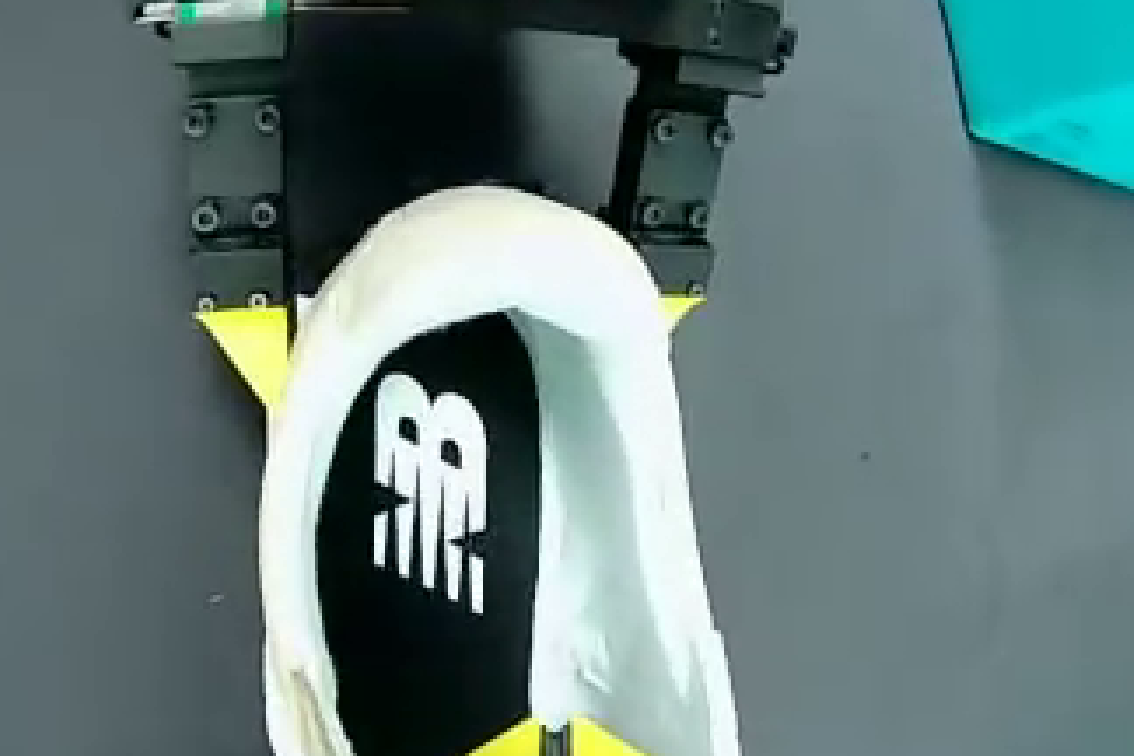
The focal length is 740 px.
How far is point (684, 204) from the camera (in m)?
0.159
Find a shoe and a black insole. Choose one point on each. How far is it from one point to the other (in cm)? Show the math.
Shoe: pixel (484, 579), depth ~ 18.1 cm
Black insole: pixel (428, 526), depth ~ 17.3 cm
Difference across the image ~ 1.9 cm
Depth difference = 18.1 - 17.3 = 0.8 cm
Total distance = sqrt(difference across the image**2 + depth difference**2) = sqrt(1.9**2 + 0.8**2) = 2.1 cm
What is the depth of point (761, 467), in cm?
24.5
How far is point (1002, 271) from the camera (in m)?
0.279
